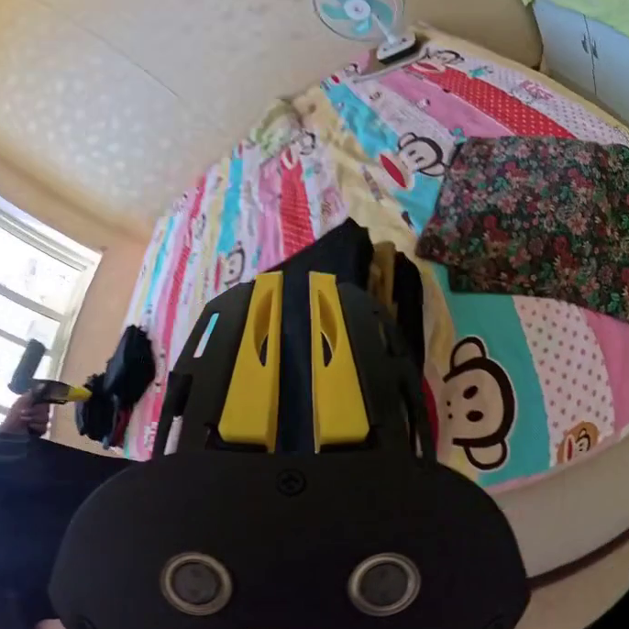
camera-to-surface at (x=84, y=361) distance = 1397 mm
the surface at (x=256, y=79) observed depth = 958 mm
depth diff the surface at (x=235, y=120) - the surface at (x=348, y=404) = 1091 mm
the surface at (x=112, y=162) depth value = 1229 mm
Distance (the surface at (x=348, y=404), the surface at (x=256, y=79)) = 1559 mm
camera depth of the surface at (x=121, y=88) = 811 mm
camera depth of the surface at (x=187, y=158) = 1337 mm
